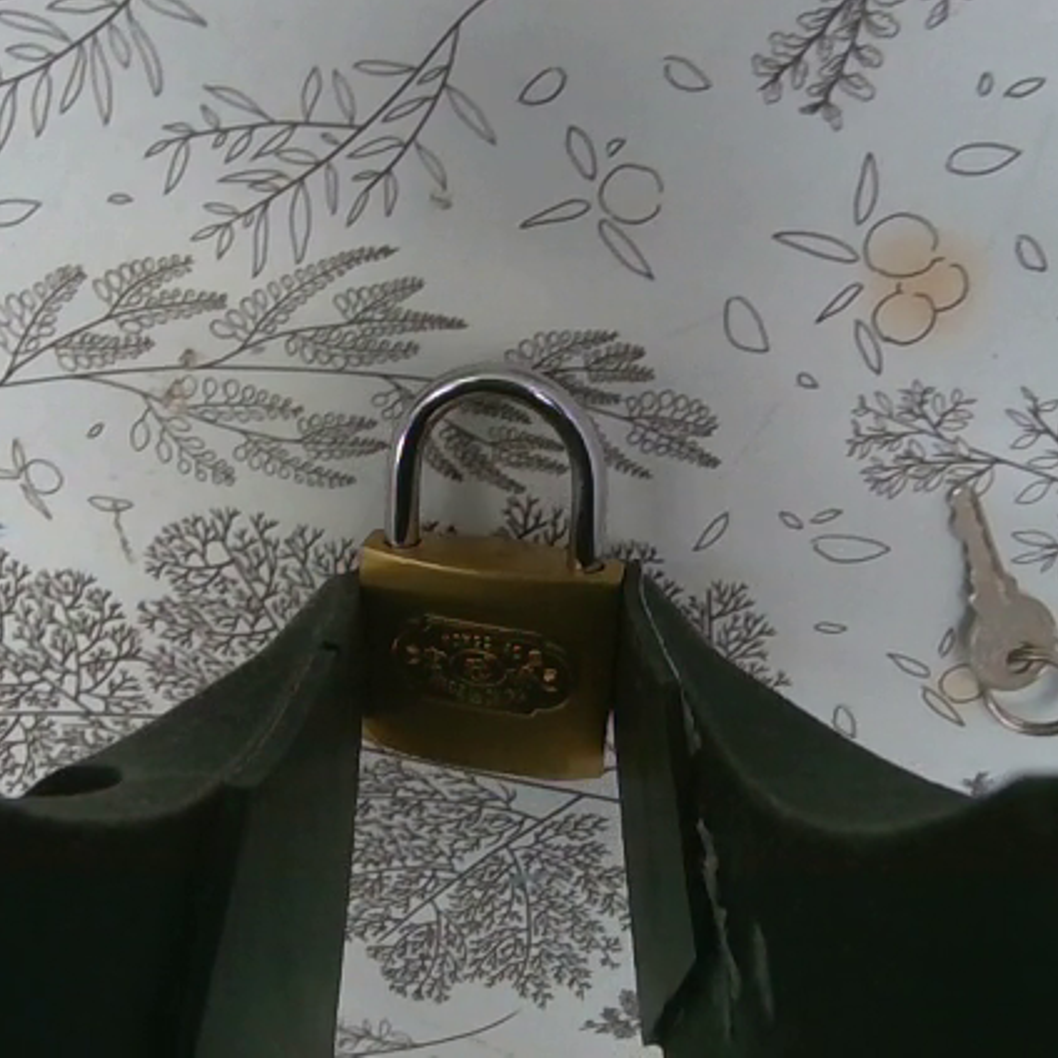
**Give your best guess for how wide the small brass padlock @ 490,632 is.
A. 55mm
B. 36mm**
B. 36mm

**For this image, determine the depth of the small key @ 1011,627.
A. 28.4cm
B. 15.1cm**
B. 15.1cm

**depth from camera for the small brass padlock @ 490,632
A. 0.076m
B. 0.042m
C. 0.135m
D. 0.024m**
C. 0.135m

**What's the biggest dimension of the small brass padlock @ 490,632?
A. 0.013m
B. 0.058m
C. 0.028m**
B. 0.058m

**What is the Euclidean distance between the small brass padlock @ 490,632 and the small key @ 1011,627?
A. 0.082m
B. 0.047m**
A. 0.082m

